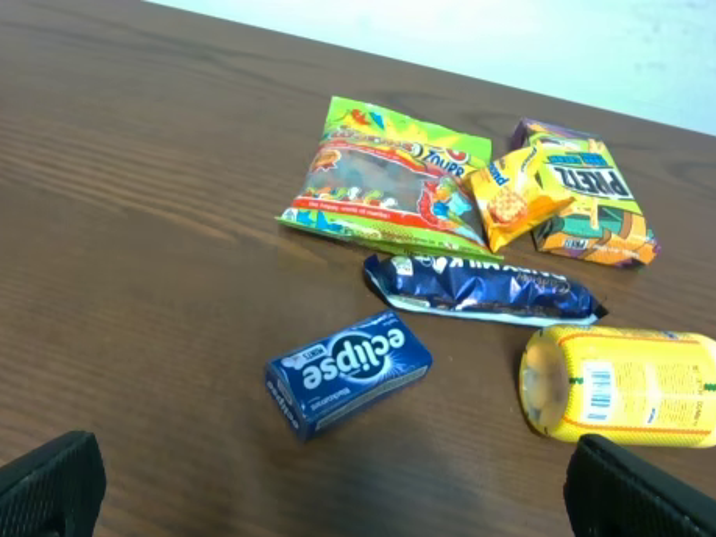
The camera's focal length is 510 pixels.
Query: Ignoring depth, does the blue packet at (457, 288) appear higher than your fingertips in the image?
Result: Yes.
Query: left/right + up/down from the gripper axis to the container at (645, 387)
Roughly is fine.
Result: 14 centimetres right; 7 centimetres down.
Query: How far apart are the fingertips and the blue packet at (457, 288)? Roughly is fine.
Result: 22 centimetres.
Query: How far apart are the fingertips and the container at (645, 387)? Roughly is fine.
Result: 20 centimetres.
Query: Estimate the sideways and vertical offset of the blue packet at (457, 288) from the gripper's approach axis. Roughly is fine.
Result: 7 centimetres right; 6 centimetres down.
